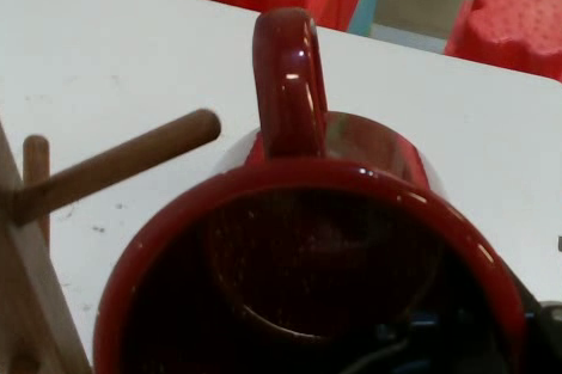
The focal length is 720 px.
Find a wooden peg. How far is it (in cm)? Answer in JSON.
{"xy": [116, 164], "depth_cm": 20.1}
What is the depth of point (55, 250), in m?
0.503
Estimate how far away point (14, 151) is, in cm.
55.4
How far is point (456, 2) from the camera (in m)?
1.590
